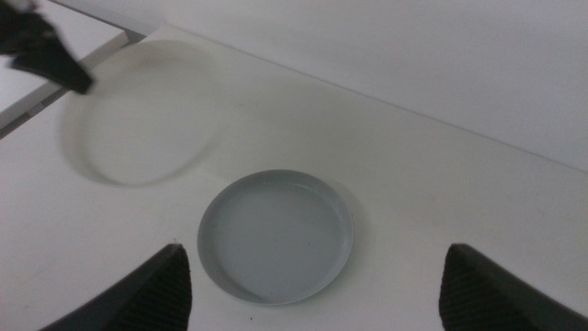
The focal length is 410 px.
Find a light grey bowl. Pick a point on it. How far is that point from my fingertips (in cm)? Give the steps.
Where the fingertips would meet: at (317, 275), depth: about 11.9 cm
Light grey bowl: at (277, 230), depth: about 51.9 cm
Forward = object depth - fingertip depth = 51.9 - 11.9 = 40.0 cm
Right of the fingertips: about -2.8 cm
Down from the fingertips: about 5.0 cm
Total distance = sqrt(forward^2 + right^2 + down^2) = sqrt(40.0^2 + (-2.8)^2 + 5.0^2) = 40.4 cm
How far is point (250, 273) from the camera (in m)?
0.486
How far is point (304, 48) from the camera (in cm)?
69.1
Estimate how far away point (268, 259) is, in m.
0.495
